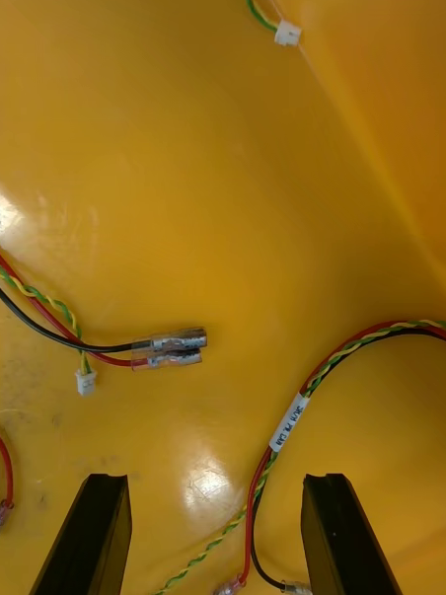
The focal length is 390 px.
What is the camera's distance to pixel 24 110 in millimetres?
103

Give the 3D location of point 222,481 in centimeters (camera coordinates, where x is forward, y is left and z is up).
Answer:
(14.5, 0.0, -6.8)

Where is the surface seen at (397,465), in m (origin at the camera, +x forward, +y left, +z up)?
(0.145, -0.065, -0.062)

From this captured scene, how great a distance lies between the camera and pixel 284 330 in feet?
0.413

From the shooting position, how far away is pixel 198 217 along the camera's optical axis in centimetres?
11.4

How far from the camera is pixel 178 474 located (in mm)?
143

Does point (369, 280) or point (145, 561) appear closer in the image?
point (369, 280)

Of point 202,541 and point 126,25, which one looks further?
point 202,541

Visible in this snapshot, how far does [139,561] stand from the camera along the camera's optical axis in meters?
0.157

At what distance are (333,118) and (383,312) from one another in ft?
0.199

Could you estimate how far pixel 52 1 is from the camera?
9.6cm

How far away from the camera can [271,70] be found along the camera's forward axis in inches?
4.01

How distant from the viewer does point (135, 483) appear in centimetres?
14.4

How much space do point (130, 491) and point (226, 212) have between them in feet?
0.358

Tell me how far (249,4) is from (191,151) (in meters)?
0.038

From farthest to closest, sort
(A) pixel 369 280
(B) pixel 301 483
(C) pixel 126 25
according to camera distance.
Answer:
(B) pixel 301 483
(A) pixel 369 280
(C) pixel 126 25

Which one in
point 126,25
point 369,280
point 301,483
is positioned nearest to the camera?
point 126,25

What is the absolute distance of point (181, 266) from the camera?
11.8cm

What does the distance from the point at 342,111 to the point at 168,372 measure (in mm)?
94

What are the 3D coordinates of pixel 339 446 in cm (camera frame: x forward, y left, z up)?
(14.1, -4.2, -5.4)

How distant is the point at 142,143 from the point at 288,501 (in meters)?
0.136

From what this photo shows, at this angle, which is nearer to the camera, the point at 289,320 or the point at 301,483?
the point at 289,320

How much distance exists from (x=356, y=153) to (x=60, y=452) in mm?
139
